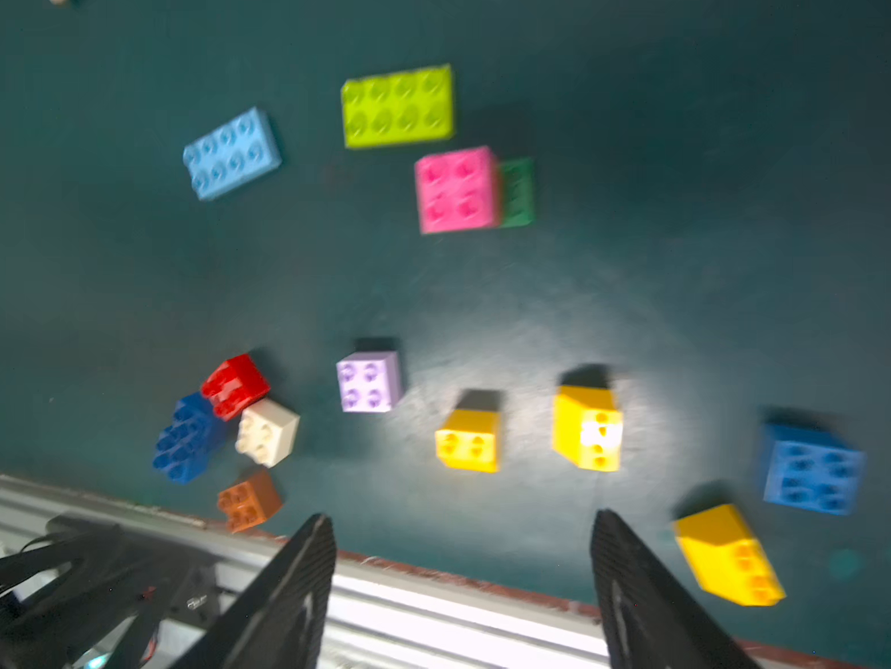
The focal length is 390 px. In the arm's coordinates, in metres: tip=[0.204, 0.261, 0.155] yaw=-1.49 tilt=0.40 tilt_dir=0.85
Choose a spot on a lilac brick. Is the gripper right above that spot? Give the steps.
Lilac brick: pixel (371, 388)
Where the gripper would land: (523, 366)
Error right in the picture ≈ -0.093 m
Error up in the picture ≈ -0.017 m
Picture right, in the arm's axes = (cos(yaw), sin(yaw)) = (cos(-1.49), sin(-1.49)) = (0.081, -0.997)
Picture up, in the arm's axes = (-sin(yaw), cos(yaw)) = (0.997, 0.081)
Move = error right × picture right + error up × picture up = -0.093 × (0.081, -0.997) + (-0.017) × (0.997, 0.081) = (-0.024, 0.091) m
New position = tip + move = (0.204, 0.261) + (-0.024, 0.091) = (0.180, 0.352) m
Length of the move = √((-0.024)² + 0.091²) = 0.094 m
Lined up (within 0.02 m)? 0.094 ≥ 0.02, so no
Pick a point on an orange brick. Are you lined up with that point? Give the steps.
Orange brick: pixel (248, 500)
Where the gripper would land: (523, 366)
Error right in the picture ≈ -0.201 m
Error up in the picture ≈ -0.112 m
Picture right, in the arm's axes = (cos(yaw), sin(yaw)) = (cos(-1.49), sin(-1.49)) = (0.081, -0.997)
Picture up, in the arm's axes = (-sin(yaw), cos(yaw)) = (0.997, 0.081)
Move = error right × picture right + error up × picture up = -0.201 × (0.081, -0.997) + (-0.112) × (0.997, 0.081) = (-0.128, 0.191) m
New position = tip + move = (0.204, 0.261) + (-0.128, 0.191) = (0.076, 0.452) m
Length of the move = √((-0.128)² + 0.191²) = 0.230 m
Lined up (within 0.02 m)? 0.230 ≥ 0.02, so no
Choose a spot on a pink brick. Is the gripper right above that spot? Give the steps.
Pink brick: pixel (458, 176)
Where the gripper would land: (523, 366)
Error right in the picture ≈ -0.027 m
Error up in the picture ≈ 0.097 m
Picture right, in the arm's axes = (cos(yaw), sin(yaw)) = (cos(-1.49), sin(-1.49)) = (0.081, -0.997)
Picture up, in the arm's axes = (-sin(yaw), cos(yaw)) = (0.997, 0.081)
Move = error right × picture right + error up × picture up = -0.027 × (0.081, -0.997) + 0.097 × (0.997, 0.081) = (0.095, 0.035) m
New position = tip + move = (0.204, 0.261) + (0.095, 0.035) = (0.299, 0.296) m
Length of the move = √(0.095² + 0.035²) = 0.101 m
Lined up (within 0.02 m)? 0.101 ≥ 0.02, so no
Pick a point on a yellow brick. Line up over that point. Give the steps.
Yellow brick: pixel (397, 109)
Where the gripper would land: (523, 366)
Error right in the picture ≈ -0.075 m
Error up in the picture ≈ 0.138 m
Picture right, in the arm's axes = (cos(yaw), sin(yaw)) = (cos(-1.49), sin(-1.49)) = (0.081, -0.997)
Picture up, in the arm's axes = (-sin(yaw), cos(yaw)) = (0.997, 0.081)
Move = error right × picture right + error up × picture up = -0.075 × (0.081, -0.997) + 0.138 × (0.997, 0.081) = (0.132, 0.086) m
New position = tip + move = (0.204, 0.261) + (0.132, 0.086) = (0.336, 0.347) m
Length of the move = √(0.132² + 0.086²) = 0.158 m
Already lined up (within 0.02 m)? 0.158 ≥ 0.02, so no
